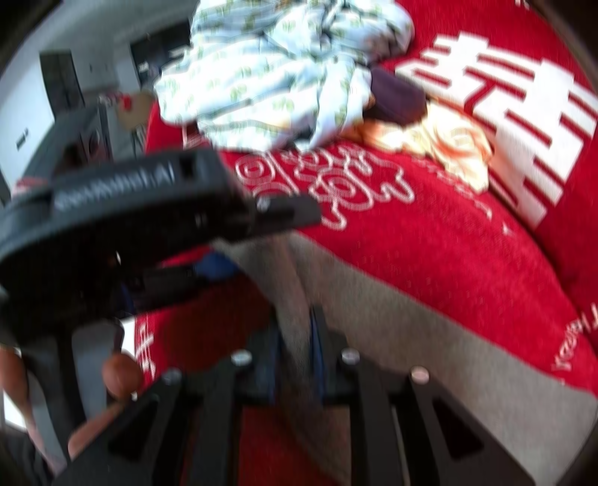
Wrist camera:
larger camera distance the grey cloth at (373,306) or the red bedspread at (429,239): The red bedspread.
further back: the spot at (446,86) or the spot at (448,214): The spot at (446,86).
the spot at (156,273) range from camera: 11.8 cm.
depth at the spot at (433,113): 26.0 cm.
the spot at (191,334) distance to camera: 14.6 cm.
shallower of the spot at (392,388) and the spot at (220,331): The spot at (392,388).
